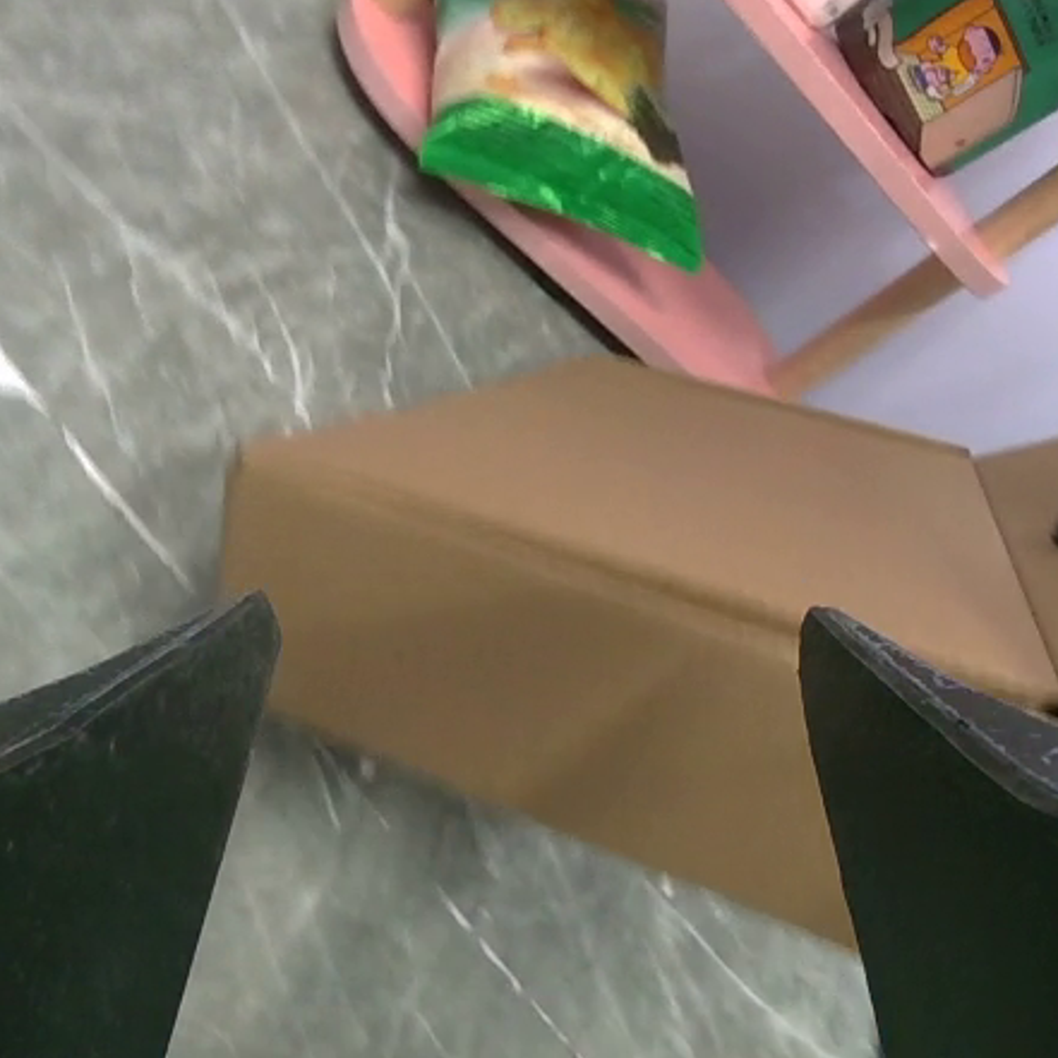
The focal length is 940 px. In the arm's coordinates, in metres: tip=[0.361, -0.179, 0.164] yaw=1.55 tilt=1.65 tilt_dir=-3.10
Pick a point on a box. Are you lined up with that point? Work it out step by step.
Box: at (548, 579)
Going straight down, the gripper lands at: (136, 907)
Offset right in the picture ~ 0.014 m
Offset up in the picture ~ 0.026 m
Picture right, in the arm's axes = (cos(yaw), sin(yaw)) = (cos(1.55), sin(1.55)) = (0.021, 1.000)
Picture up, in the arm's axes = (-sin(yaw), cos(yaw)) = (-1.000, 0.021)
Move = offset right * picture right + offset up * picture up = 0.014 * (0.021, 1.000) + 0.026 * (-1.000, 0.021) = (-0.026, 0.015) m
Goal = tip + move = (0.361, -0.179) + (-0.026, 0.015) = (0.335, -0.164) m
Length of the move = sqrt((-0.026)**2 + 0.015**2) = 0.030 m
Lined up (within 0.02 m)? 0.030 >= 0.02, so no
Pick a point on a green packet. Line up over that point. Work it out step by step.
Green packet: at (552, 123)
Going straight down, the gripper lands at: (136, 907)
Offset right in the picture ~ 0.046 m
Offset up in the picture ~ 0.385 m
Picture right, in the arm's axes = (cos(yaw), sin(yaw)) = (cos(1.55), sin(1.55)) = (0.021, 1.000)
Picture up, in the arm's axes = (-sin(yaw), cos(yaw)) = (-1.000, 0.021)
Move = offset right * picture right + offset up * picture up = 0.046 * (0.021, 1.000) + 0.385 * (-1.000, 0.021) = (-0.384, 0.054) m
Goal = tip + move = (0.361, -0.179) + (-0.384, 0.054) = (-0.023, -0.125) m
Length of the move = sqrt((-0.384)**2 + 0.054**2) = 0.388 m
Lined up to begin with (within 0.02 m)? 0.388 >= 0.02, so no
